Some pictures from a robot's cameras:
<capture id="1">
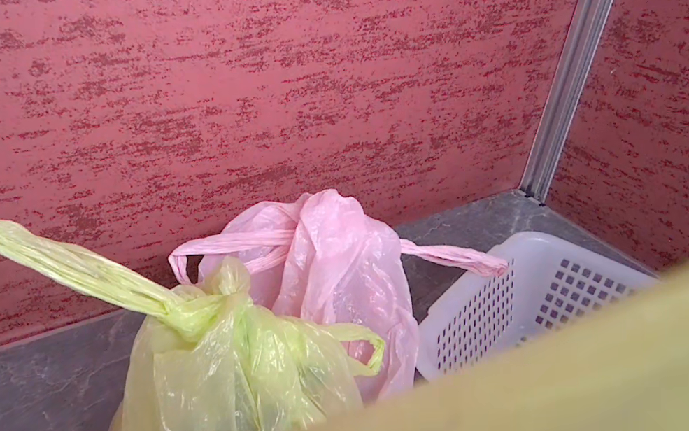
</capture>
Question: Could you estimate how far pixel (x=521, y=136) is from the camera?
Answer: 33.6 inches

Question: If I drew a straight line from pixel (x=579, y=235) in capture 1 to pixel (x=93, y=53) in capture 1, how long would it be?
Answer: 28.7 inches

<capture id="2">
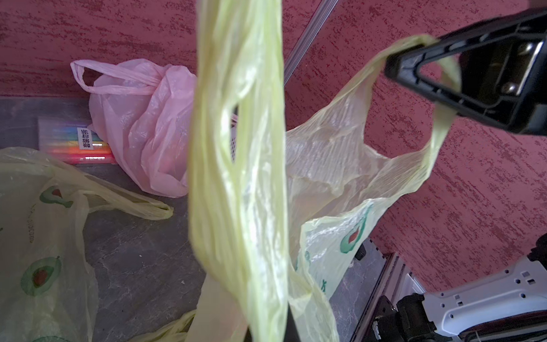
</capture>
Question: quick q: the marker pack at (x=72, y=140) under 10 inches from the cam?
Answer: No

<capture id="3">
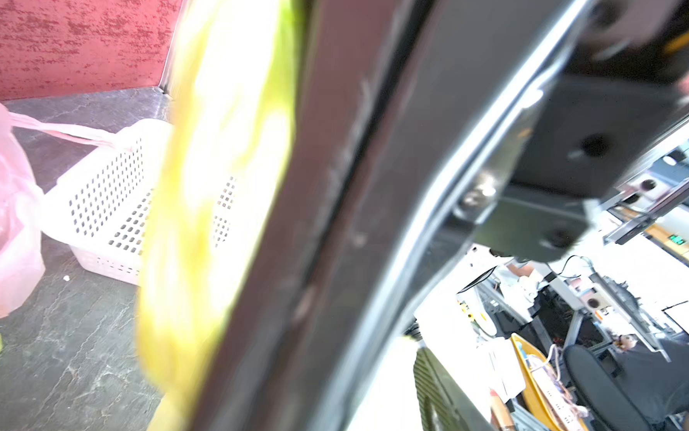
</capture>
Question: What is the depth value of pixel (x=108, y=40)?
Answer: 19.8 inches

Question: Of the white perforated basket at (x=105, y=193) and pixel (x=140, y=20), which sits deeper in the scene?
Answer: Pixel (x=140, y=20)

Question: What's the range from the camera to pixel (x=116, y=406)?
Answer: 11.0 inches

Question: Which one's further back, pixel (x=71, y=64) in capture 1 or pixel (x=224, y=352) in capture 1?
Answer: Pixel (x=71, y=64) in capture 1

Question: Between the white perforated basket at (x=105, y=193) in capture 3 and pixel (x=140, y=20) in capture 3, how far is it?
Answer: 16.0 inches

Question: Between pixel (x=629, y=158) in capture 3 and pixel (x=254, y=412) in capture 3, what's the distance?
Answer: 4.2 inches

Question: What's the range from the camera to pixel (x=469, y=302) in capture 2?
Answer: 15.1 inches

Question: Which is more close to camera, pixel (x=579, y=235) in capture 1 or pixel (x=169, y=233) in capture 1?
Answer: Pixel (x=169, y=233) in capture 1

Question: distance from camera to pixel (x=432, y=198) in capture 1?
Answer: 31.3 inches

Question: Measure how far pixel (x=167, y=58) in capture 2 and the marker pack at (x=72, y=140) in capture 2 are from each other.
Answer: 10.9 inches

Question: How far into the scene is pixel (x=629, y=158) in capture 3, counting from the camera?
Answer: 2.6 inches

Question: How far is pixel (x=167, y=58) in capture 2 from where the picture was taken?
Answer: 21.7 inches

